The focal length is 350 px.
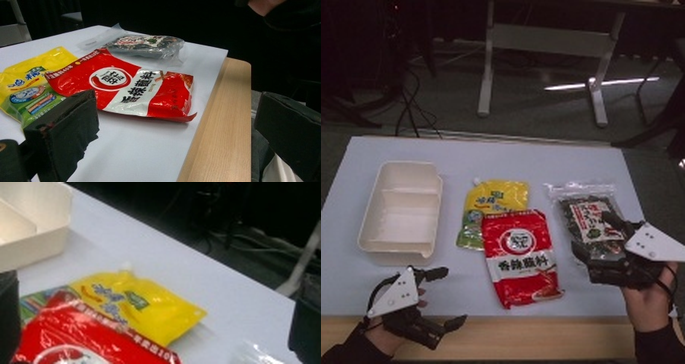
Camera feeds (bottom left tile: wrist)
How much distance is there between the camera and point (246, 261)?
2.022 m

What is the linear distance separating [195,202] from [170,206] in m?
0.209

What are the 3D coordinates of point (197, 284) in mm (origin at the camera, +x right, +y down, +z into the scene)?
(50, 17, 499)

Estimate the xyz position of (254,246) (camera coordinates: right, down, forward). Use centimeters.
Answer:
(57.0, -16.1, 221.1)

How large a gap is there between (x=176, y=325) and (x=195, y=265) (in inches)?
6.89

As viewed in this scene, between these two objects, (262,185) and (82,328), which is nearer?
(82,328)

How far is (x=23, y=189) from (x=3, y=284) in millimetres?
483

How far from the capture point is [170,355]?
323mm

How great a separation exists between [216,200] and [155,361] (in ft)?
5.887

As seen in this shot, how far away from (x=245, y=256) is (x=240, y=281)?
1586 mm

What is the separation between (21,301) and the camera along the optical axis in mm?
359

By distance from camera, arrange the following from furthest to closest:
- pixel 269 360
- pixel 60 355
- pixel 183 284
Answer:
pixel 183 284
pixel 269 360
pixel 60 355

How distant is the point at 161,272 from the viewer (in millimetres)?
506

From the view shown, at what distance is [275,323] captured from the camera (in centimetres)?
46.1

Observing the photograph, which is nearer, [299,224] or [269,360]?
[269,360]

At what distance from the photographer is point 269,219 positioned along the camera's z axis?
2267 millimetres

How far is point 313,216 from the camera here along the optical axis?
210.5 centimetres

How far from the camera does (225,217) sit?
2.203m

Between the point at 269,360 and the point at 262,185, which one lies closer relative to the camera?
the point at 269,360

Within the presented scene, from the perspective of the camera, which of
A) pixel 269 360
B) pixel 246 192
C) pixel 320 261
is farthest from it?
pixel 320 261

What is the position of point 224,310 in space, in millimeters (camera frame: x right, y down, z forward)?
(81, 49, 461)

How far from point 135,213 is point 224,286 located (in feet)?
4.105

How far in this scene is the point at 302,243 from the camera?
2.205 m
